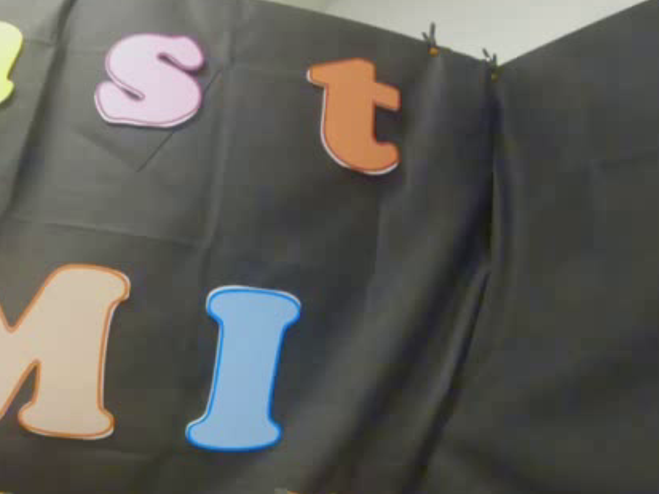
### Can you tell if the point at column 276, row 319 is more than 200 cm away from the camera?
No.

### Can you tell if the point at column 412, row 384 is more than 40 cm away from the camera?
Yes.

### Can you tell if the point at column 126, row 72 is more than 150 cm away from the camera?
No.

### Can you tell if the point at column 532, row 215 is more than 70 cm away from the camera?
Yes.

